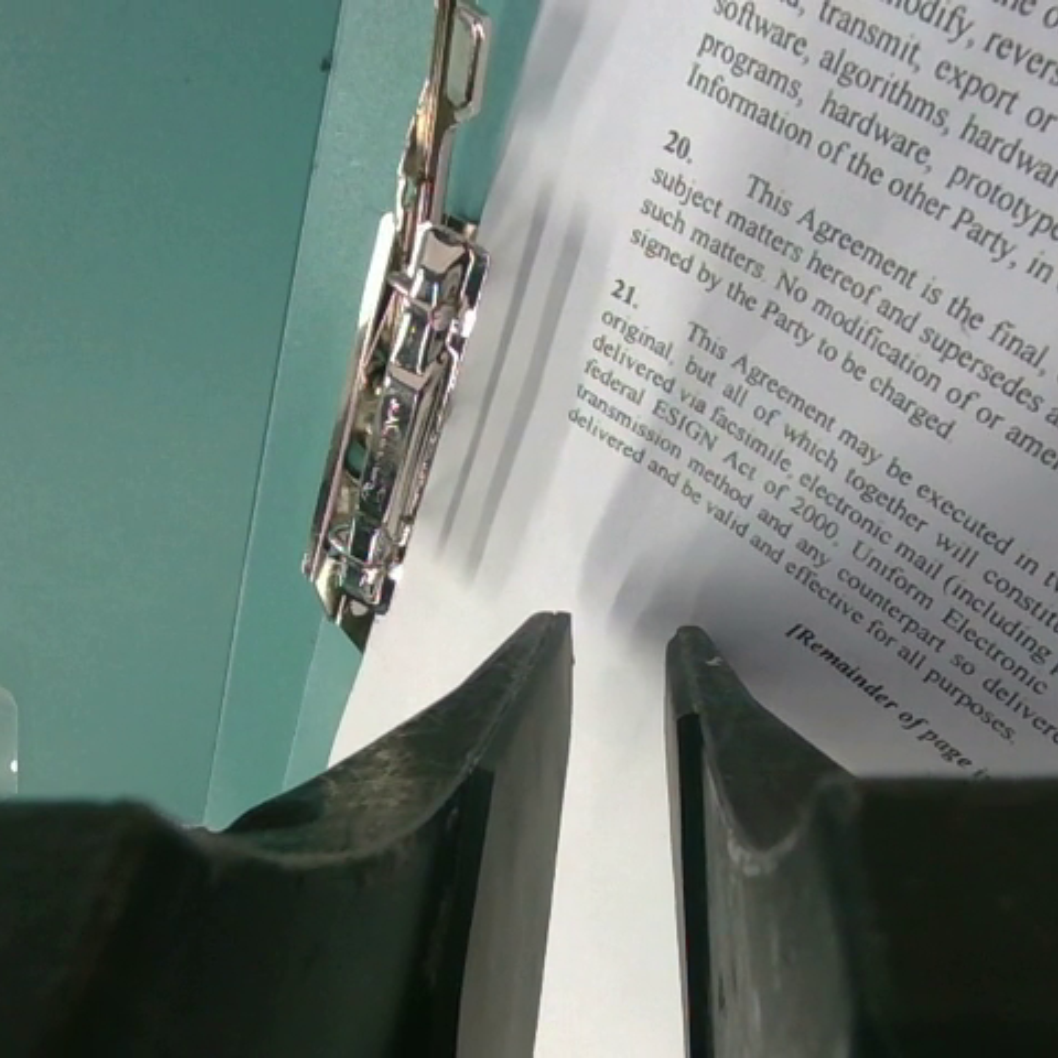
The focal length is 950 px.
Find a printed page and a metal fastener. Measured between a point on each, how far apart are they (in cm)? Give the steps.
Printed page: pixel (1054, 331), depth ≈ 10.6 cm
Metal fastener: pixel (402, 397), depth ≈ 15.7 cm
Gap in the image plane ≈ 8.7 cm
Depth gap = 15.7 - 10.6 = 5.1 cm
Distance = √(gap in the image plane² + depth gap²) = √(8.7² + 5.1²) = 10.1 cm
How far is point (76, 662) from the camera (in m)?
0.214
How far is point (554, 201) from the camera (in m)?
0.136
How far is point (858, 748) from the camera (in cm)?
13.9
